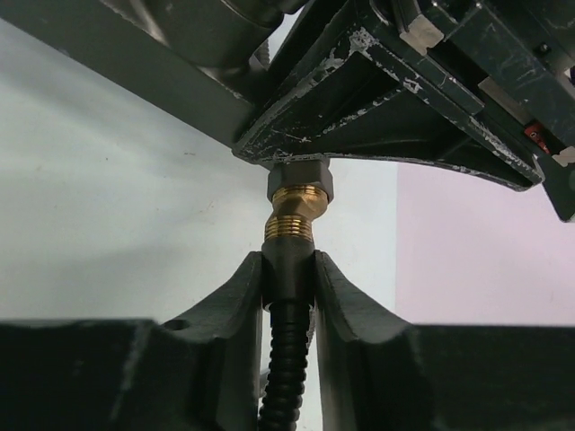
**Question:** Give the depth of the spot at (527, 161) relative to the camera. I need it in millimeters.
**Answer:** 131 mm.

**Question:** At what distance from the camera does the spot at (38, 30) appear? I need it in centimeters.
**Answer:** 11.4 cm.

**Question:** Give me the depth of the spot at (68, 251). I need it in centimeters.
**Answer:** 17.4 cm.

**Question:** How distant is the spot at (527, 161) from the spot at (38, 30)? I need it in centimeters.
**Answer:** 17.7 cm.

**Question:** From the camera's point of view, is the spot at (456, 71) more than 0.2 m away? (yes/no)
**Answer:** No.

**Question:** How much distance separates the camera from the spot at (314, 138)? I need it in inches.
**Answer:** 5.7 in.

